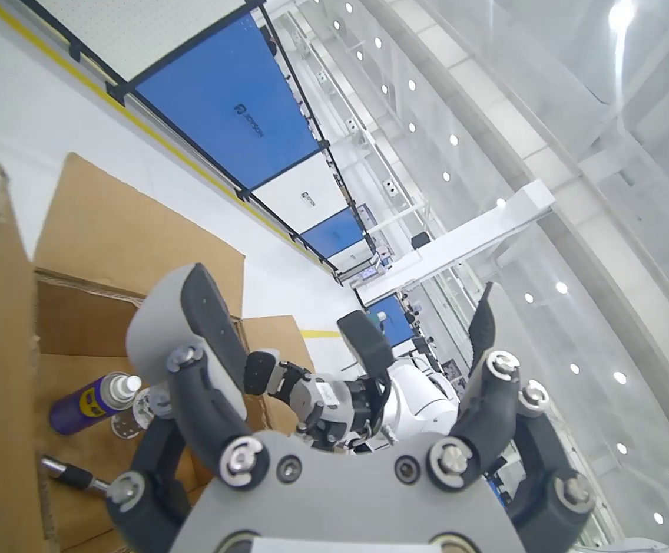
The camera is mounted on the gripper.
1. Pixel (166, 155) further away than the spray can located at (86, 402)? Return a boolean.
true
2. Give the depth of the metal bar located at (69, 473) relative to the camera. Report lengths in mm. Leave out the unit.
288
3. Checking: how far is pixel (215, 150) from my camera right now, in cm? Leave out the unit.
252.5
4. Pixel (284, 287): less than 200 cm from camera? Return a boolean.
false
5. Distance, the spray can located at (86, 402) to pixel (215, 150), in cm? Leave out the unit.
268.2
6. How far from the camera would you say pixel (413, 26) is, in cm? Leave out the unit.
611.5
